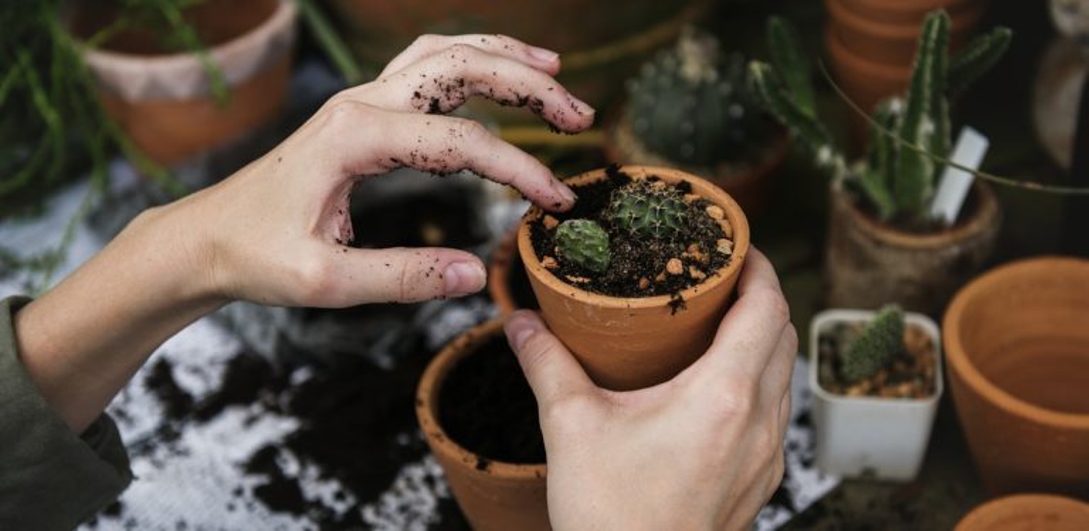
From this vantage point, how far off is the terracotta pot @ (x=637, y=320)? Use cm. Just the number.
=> 55
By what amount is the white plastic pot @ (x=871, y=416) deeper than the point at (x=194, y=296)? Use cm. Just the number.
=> 12
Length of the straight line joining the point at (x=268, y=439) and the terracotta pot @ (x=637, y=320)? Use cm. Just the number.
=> 27
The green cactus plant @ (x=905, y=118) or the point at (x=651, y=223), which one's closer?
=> point at (x=651, y=223)
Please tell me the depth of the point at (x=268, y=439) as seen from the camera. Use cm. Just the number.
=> 75
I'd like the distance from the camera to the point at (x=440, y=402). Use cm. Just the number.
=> 64
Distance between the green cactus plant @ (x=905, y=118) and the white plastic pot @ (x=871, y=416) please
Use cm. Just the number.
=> 14
